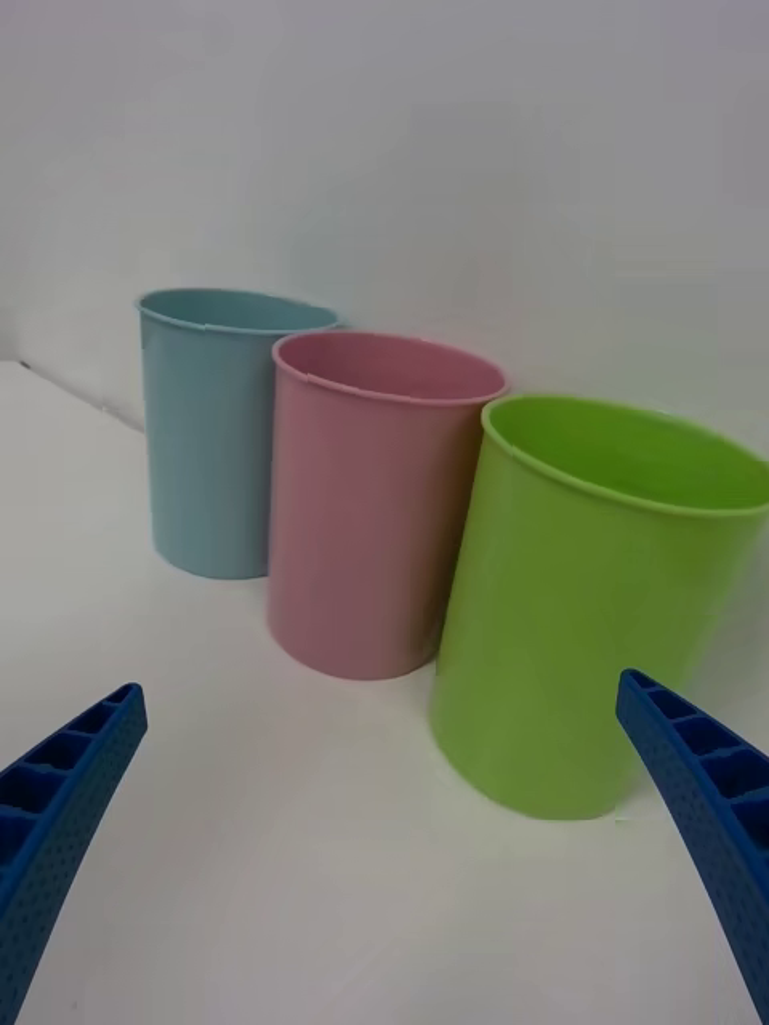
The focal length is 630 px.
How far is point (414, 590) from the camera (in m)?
0.440
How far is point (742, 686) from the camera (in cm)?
44.5
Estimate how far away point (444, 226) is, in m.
0.480
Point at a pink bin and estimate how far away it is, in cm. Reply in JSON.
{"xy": [372, 468], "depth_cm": 38.6}
